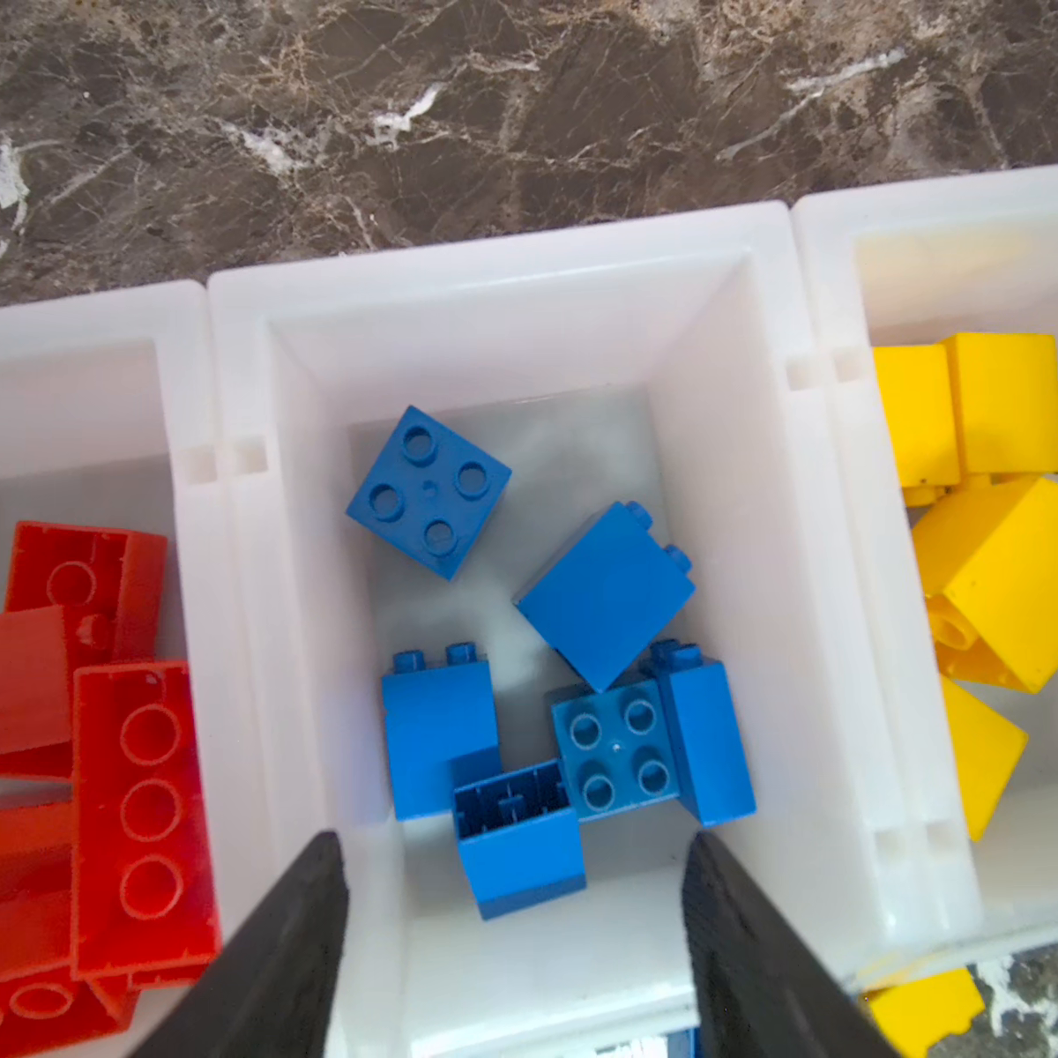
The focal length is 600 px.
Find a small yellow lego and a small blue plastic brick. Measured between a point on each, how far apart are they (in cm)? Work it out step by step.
Small yellow lego: at (1024, 575), depth ≈ 14.2 cm
Small blue plastic brick: at (430, 490), depth ≈ 15.1 cm
Offset in the image plane ≈ 14.4 cm
Depth offset = 15.1 - 14.2 = 0.9 cm
Straight-line distance = √(offset in the image plane² + depth offset²) = √(14.4² + 0.9²) = 14.4 cm
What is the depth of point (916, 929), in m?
0.113
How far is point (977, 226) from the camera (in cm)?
12.5
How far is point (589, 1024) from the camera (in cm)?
14.2
